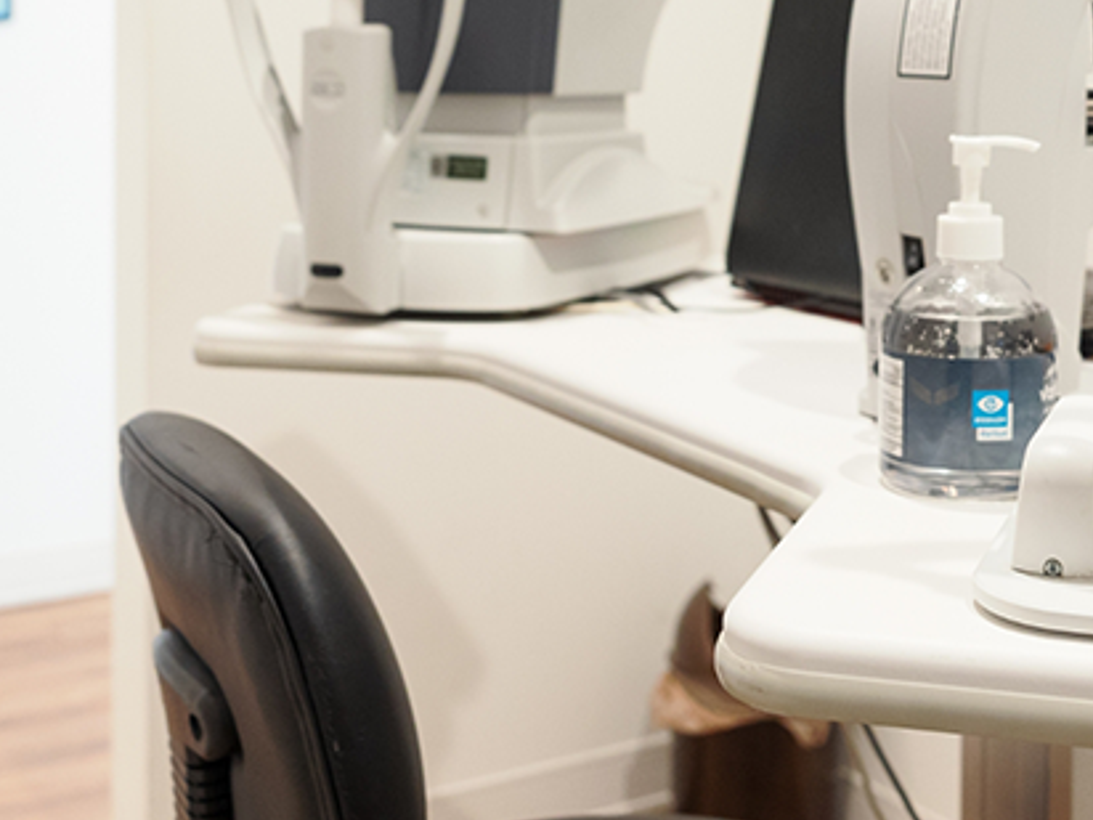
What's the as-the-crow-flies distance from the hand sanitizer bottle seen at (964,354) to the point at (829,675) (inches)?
It's about 11 inches.
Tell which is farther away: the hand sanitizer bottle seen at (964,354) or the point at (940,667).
The hand sanitizer bottle seen at (964,354), I'd say.
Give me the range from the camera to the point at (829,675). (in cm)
Approximately 84 centimetres.
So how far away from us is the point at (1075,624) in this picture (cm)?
It's 84 centimetres away.
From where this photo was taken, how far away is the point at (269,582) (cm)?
It's roughly 105 centimetres from the lens.
